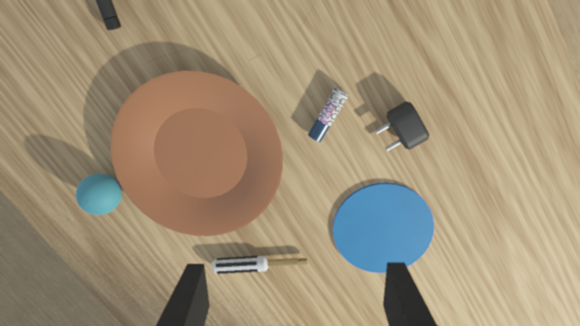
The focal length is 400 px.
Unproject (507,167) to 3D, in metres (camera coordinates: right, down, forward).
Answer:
(0.206, 0.004, 0.375)

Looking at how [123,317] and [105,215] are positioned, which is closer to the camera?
[105,215]

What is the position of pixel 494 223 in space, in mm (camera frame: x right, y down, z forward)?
(203, 60, 394)

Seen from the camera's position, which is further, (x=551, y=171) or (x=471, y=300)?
(x=471, y=300)

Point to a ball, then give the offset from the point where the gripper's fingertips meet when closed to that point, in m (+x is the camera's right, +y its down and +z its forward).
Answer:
(98, 194), offset (-0.177, -0.012, 0.232)

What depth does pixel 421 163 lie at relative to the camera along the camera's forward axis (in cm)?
37.7

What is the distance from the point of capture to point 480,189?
383mm

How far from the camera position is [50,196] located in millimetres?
407

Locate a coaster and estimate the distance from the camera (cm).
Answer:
[382,226], 39.6 cm

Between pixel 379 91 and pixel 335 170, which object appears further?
pixel 335 170

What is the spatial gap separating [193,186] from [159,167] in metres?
0.037

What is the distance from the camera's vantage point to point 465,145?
1.213 ft

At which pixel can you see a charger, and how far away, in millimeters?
[405,126], 342 millimeters

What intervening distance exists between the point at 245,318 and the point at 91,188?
8.53 inches

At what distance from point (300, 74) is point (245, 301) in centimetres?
25.3

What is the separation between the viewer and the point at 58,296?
1.409 meters

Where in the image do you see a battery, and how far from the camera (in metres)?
[328,114], 0.352 metres

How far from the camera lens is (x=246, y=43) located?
349 mm

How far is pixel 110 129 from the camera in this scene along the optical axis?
381 millimetres

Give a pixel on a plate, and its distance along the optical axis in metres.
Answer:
(197, 153), 0.380 metres

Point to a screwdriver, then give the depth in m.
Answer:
(251, 263), 0.404 m

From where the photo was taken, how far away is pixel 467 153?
14.65 inches

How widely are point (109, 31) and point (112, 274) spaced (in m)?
0.256
